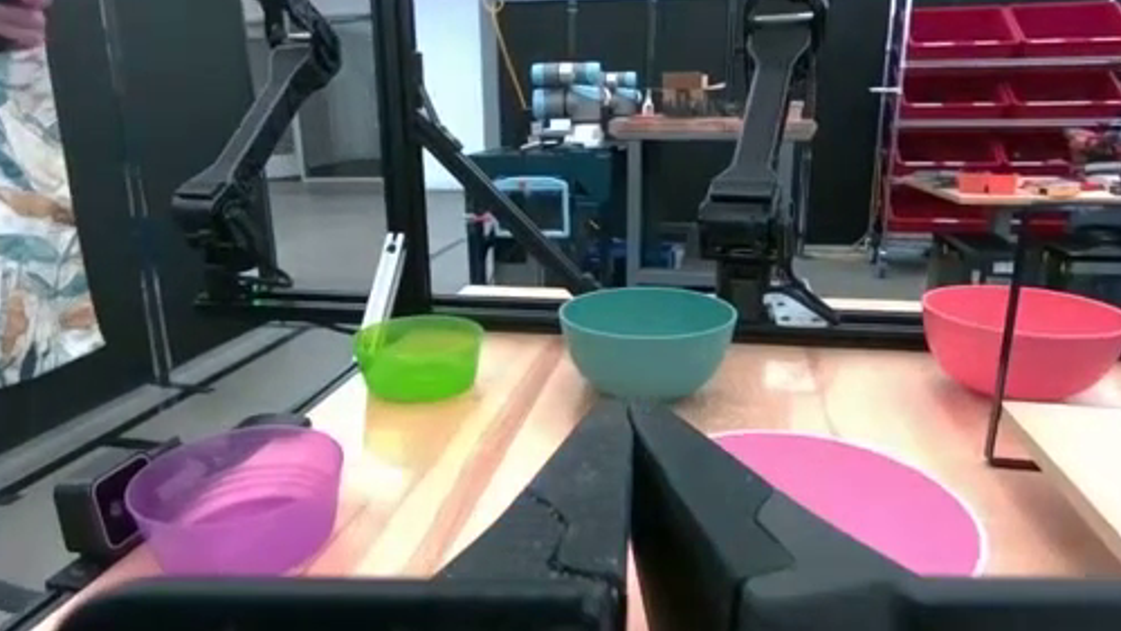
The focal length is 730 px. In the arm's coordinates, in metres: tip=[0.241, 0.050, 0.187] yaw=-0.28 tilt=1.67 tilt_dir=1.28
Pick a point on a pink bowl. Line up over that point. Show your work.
Pink bowl: at (872, 497)
Spot straight below the gripper: below the picture
Gap right in the picture ≈ 0.147 m
Gap up in the picture ≈ 0.223 m
Picture right, in the arm's axes = (cos(yaw), sin(yaw)) = (cos(-0.28), sin(-0.28)) = (0.961, -0.276)
Picture up, in the arm's axes = (-sin(yaw), cos(yaw)) = (0.276, 0.961)
Move = gap right × picture right + gap up × picture up = 0.147 × (0.961, -0.276) + 0.223 × (0.276, 0.961) = (0.203, 0.174) m
New position = tip + move = (0.241, 0.050) + (0.203, 0.174) = (0.444, 0.224) m
Distance to move = √(0.203² + 0.174²) = 0.267 m
Lined up to begin with (within 0.02 m)? 0.267 ≥ 0.02, so no
